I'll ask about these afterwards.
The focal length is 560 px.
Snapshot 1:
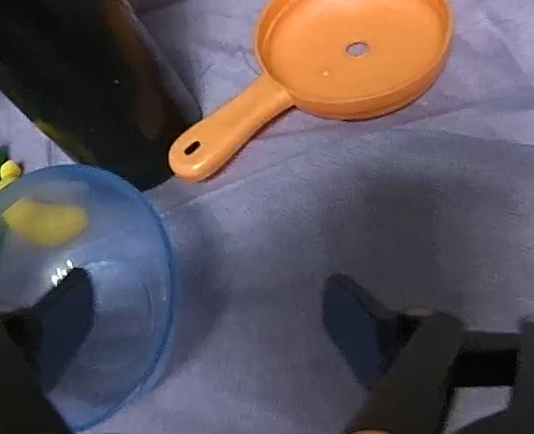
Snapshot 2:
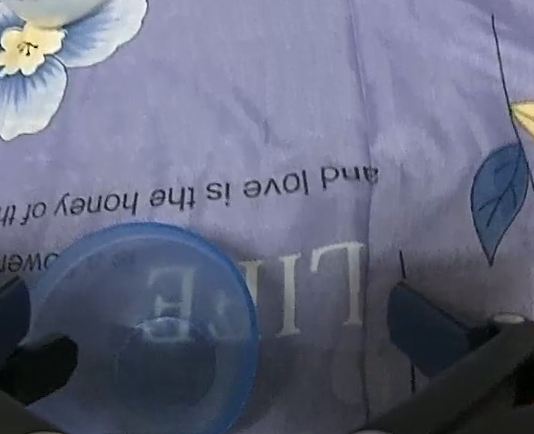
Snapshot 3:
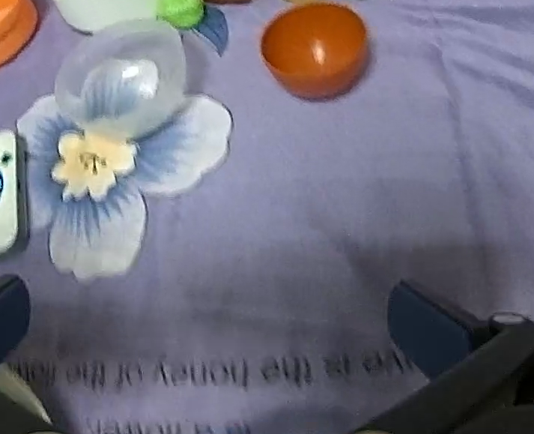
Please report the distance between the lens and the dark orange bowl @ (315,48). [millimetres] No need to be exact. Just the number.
341
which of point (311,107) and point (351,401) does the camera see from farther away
point (311,107)
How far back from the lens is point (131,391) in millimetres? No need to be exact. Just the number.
278
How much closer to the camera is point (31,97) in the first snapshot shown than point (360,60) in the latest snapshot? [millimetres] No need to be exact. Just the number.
110
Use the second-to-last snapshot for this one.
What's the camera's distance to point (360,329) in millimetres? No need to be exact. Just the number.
231
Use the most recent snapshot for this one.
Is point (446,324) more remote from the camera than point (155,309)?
no
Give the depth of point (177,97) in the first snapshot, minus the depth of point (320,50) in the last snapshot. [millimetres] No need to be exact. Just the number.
-96
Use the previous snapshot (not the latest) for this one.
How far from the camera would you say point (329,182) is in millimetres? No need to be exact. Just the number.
270
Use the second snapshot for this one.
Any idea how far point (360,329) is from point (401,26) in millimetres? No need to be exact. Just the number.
180
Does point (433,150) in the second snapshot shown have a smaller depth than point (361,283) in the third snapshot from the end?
no
